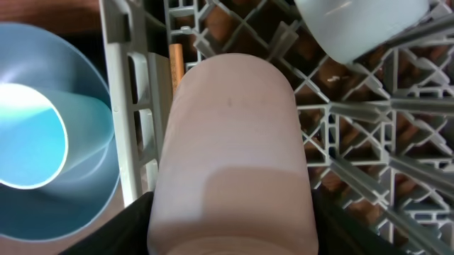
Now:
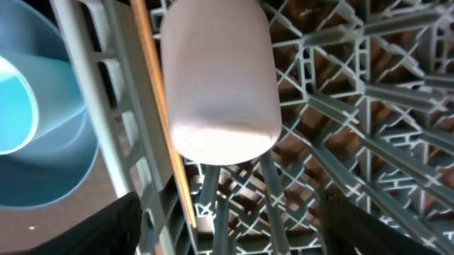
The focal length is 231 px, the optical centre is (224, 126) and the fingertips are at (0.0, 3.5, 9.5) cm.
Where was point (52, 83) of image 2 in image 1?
[85, 121]
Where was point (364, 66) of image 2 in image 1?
[389, 137]
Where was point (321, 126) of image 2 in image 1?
[341, 190]
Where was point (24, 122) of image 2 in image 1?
[54, 157]
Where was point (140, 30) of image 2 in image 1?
[174, 80]
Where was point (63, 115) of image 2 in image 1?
[90, 150]
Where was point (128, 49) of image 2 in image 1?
[161, 100]
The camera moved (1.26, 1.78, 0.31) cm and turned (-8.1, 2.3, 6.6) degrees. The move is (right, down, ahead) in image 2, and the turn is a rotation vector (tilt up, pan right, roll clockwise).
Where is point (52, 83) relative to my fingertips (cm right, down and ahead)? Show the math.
Match in image 1: (85, 121)
Lens distortion: small
Corrected for the turn = (85, 121) rotated by (8.1, -2.3, -6.6) degrees = (69, 105)
Parallax in y = 105 - 83 = 22 px
Pixels from centre = 105 - 126 = -21 px
Depth = (focal length * move down - pixels from centre * move ahead) / parallax = (231 * 1.78 - (-21) * 0.31) / 22 = (411.18 - (-6.51)) / 22 = 417.69 / 22 = 19.0 cm
Right of the camera ≈ -14.3 cm
Down from the camera ≈ -3.6 cm
From the fingertips = (right, down, depth) - fingertips = (-14.3, -3.6, 19.0) - (0.0, 3.5, 9.5) = (-14.3, -7.1, 9.5) cm
If I closed now, would that point be between the fingertips? no
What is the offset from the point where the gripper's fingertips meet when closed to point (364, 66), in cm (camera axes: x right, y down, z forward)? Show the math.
Match in image 1: (389, 137)
Lens distortion: small
Corrected for the turn = (389, 137) rotated by (8.1, -2.3, -6.6) degrees = (375, 86)
Parallax in y = 86 - 66 = 20 px
Pixels from centre = 86 - 126 = -40 px
Depth = (focal length * move down - pixels from centre * move ahead) / parallax = (231 * 1.78 - (-40) * 0.31) / 20 = (411.18 - (-12.4)) / 20 = 423.58 / 20 = 21.2 cm
Right of the camera = (x - centre x) * depth / focal length = (364 - 224) * 21.2 / 231 = 12.8 cm
Down from the camera = (y - centre y) * depth / focal length = (66 - 126) * 21.2 / 231 = -5.5 cm
From the fingertips = (right, down, depth) - fingertips = (12.8, -5.5, 21.2) - (0.0, 3.5, 9.5) = (12.8, -9.0, 11.7) cm
If I closed now, would that point be between the fingertips? no
